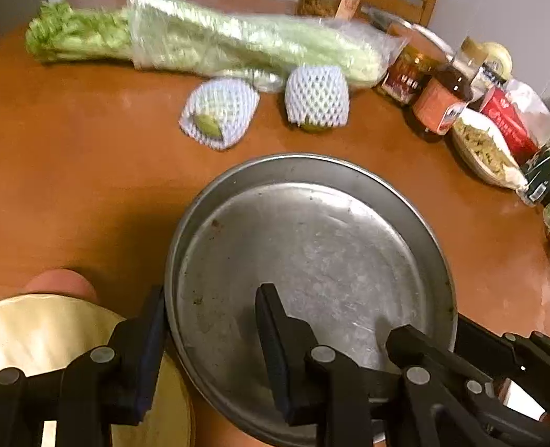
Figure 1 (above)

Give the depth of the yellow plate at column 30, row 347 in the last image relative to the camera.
4.7 inches
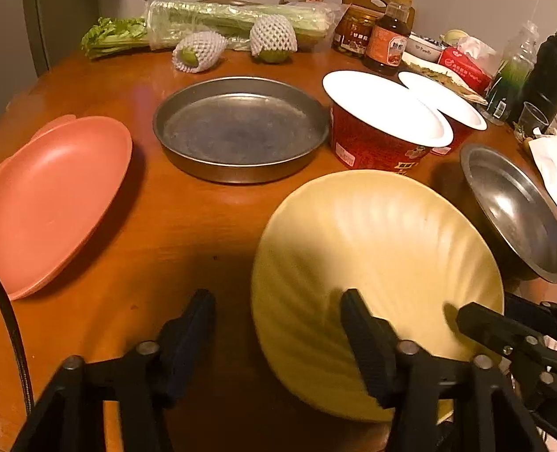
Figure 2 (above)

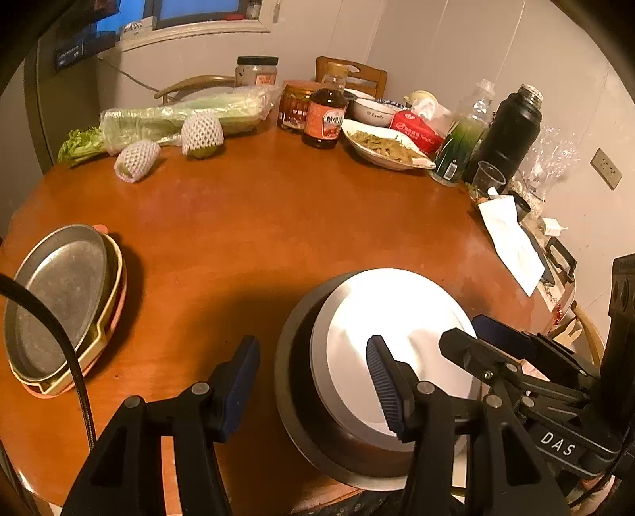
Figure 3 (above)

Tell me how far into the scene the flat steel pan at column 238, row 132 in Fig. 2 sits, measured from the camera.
8.2 inches
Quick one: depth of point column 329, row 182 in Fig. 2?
6.0 inches
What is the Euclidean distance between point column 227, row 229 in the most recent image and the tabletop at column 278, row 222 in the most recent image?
2.1 inches
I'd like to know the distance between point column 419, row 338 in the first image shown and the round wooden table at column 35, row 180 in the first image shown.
10.6 inches
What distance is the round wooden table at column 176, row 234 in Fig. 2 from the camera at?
5.9 inches
